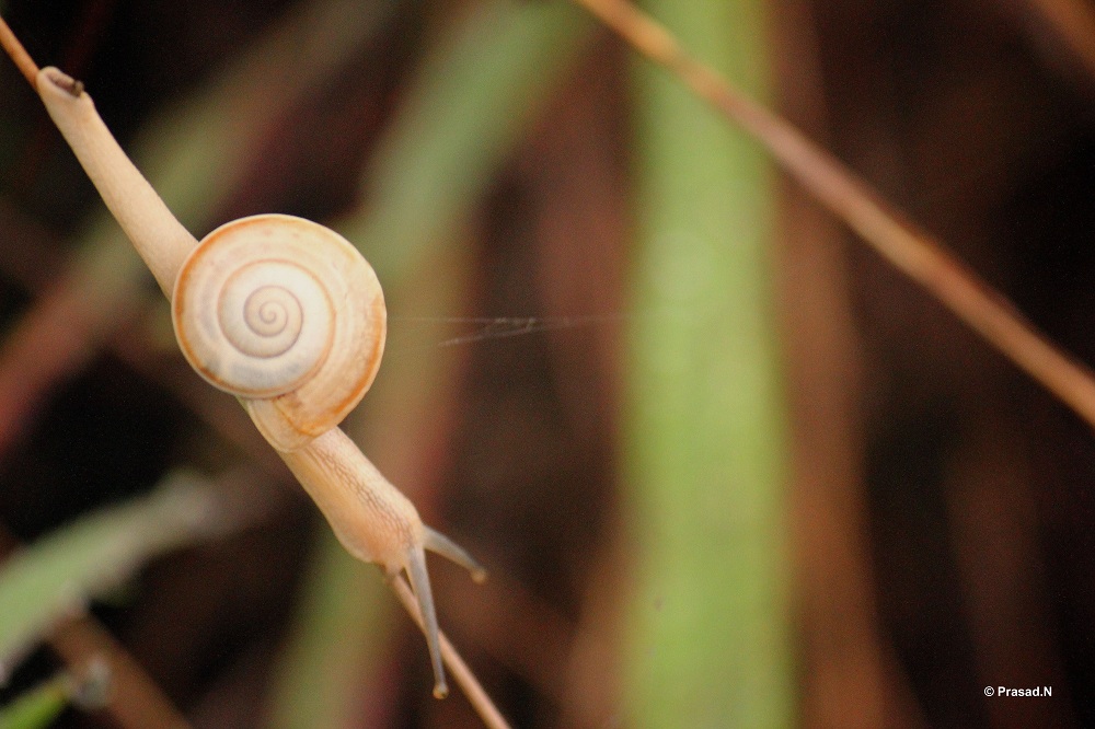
The span of the snail shell at (281, 322) from edge to edge is 1.5 cm.
Measured end to end, the snail body at (276, 344) is approximately 4.9 cm.
